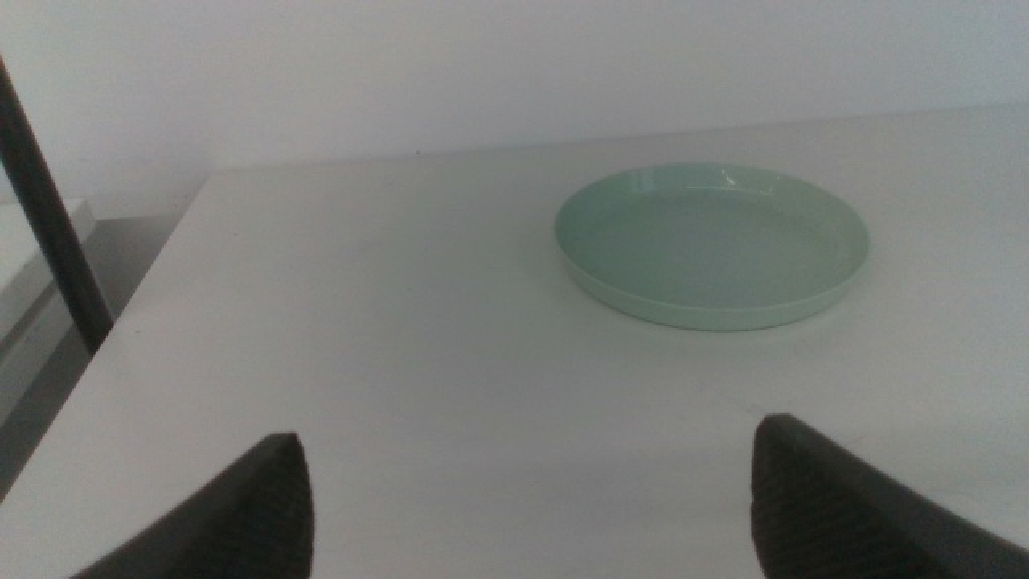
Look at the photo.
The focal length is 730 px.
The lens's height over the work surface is 23.5 centimetres.
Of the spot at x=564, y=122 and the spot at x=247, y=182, the spot at x=564, y=122 is higher.
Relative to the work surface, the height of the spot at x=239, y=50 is 10.1 centimetres.
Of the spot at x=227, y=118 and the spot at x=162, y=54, the spot at x=227, y=118 is lower.
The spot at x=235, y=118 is 4.7 centimetres above the work surface.
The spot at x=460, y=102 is 4.6 centimetres above the work surface.
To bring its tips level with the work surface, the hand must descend 14.7 centimetres.
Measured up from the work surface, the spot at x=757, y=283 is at 0.0 centimetres.
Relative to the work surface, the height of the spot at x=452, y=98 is 4.9 centimetres.
